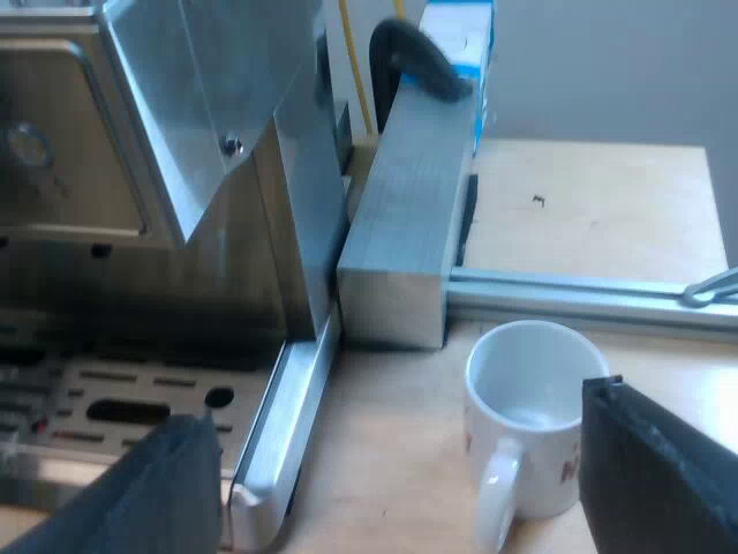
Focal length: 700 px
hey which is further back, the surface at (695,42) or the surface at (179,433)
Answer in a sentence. My answer is the surface at (695,42).
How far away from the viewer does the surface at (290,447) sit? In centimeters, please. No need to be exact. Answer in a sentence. I'd estimate 44cm.
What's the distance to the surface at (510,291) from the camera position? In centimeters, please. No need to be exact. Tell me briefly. Maybe 55cm.
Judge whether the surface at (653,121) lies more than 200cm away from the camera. nope
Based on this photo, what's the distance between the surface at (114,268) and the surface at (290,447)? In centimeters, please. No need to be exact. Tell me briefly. Around 17cm.
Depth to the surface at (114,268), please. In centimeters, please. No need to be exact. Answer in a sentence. That's 48cm.
